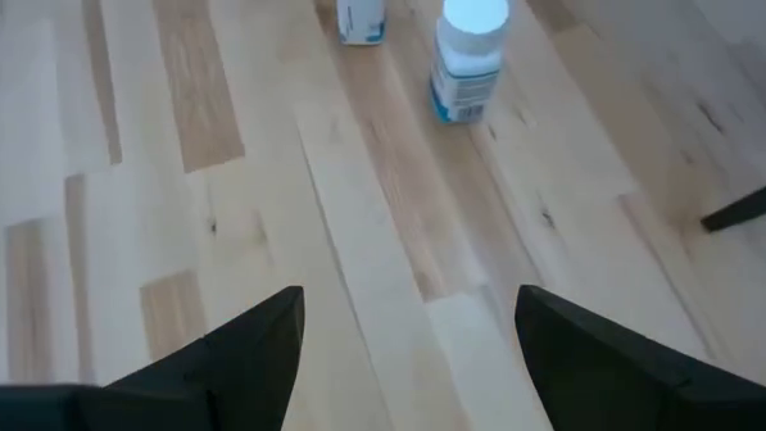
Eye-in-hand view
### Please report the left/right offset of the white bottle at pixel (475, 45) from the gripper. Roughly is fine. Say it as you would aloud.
Right five centimetres.

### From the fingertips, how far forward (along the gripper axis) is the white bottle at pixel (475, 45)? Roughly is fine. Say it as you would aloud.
Eighteen centimetres.

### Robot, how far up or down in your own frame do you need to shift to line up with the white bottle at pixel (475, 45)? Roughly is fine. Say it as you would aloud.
Up seven centimetres.

